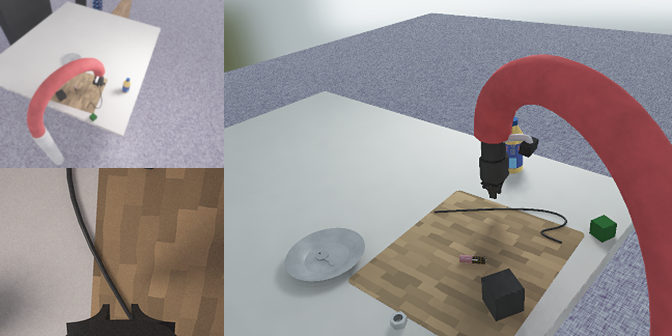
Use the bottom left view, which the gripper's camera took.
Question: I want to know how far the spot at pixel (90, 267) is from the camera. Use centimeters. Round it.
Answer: The spot at pixel (90, 267) sits about 18 centimeters away.

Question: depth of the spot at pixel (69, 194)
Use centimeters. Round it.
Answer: About 17 centimeters.

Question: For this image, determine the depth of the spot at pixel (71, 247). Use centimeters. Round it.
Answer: Around 18 centimeters.

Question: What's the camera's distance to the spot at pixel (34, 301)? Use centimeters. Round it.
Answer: That's 19 centimeters.

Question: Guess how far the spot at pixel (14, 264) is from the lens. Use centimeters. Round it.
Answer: I'd estimate 19 centimeters.

